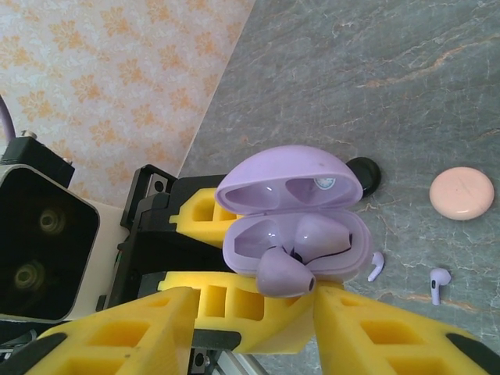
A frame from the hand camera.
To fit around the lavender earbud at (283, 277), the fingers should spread 1.5 centimeters.
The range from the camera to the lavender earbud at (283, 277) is 8.8 centimeters.
